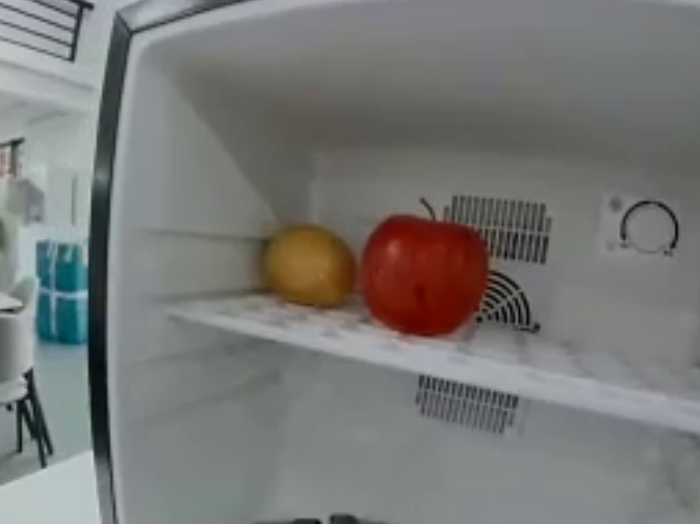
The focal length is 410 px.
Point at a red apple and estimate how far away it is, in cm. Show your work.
Position in the image: (425, 268)
Edges: (363, 266), (482, 286)
Apparent size = sqrt((482 - 363)^2 + (286 - 266)^2) = 121 px
Actual size ≈ 7.0 cm
Depth = focal length * actual size / apparent size = 410 * 7.0 / 121 = 23.7 cm
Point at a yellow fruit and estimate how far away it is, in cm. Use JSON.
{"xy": [310, 266], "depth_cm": 28.1}
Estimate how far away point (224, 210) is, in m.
0.28
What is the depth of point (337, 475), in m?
0.41
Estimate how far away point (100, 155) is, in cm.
21.7
